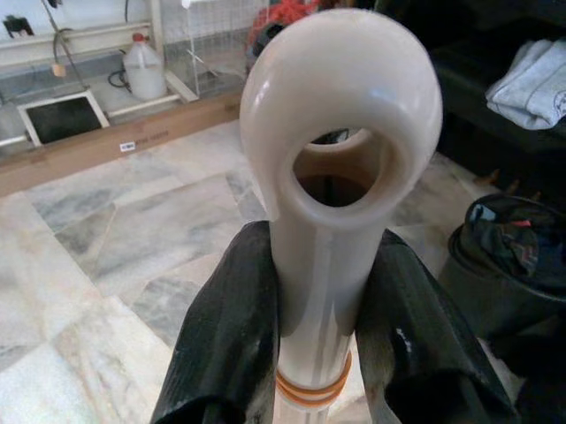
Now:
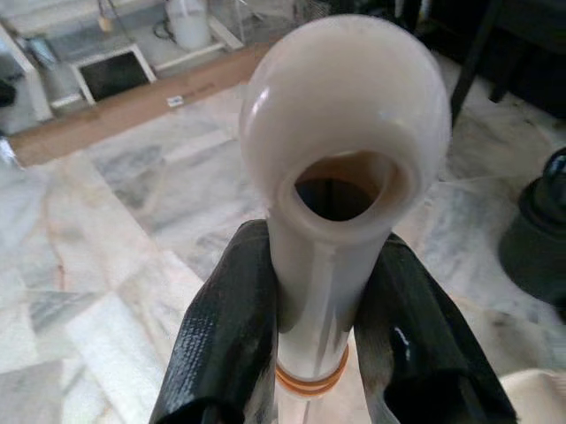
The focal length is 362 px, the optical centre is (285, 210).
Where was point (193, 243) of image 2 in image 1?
[141, 288]
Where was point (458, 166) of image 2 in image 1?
[399, 215]
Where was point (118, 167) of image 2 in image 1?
[62, 210]
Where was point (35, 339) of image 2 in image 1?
out of view
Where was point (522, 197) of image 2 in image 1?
[451, 241]
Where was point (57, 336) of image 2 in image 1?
out of view
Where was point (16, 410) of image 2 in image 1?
out of view
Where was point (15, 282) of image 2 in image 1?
out of view
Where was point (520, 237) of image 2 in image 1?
[452, 277]
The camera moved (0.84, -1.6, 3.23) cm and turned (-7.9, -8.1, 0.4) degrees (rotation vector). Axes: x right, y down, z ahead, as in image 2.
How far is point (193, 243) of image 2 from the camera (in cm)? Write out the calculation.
In image 1: (141, 288)
Lens distortion: small
Corrected for the turn = (141, 288) rotated by (7.9, 8.1, -0.4) degrees = (200, 235)
Shift in y = 235 - 243 = -8 px, too small to triangulate
Depth ≈ 97.0 cm
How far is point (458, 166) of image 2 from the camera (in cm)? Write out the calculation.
In image 1: (399, 215)
Lens distortion: small
Corrected for the turn = (399, 215) rotated by (7.9, 8.1, -0.4) degrees = (459, 163)
Shift in y = 163 - 166 = -3 px, too small to triangulate
Depth ≈ 106.5 cm
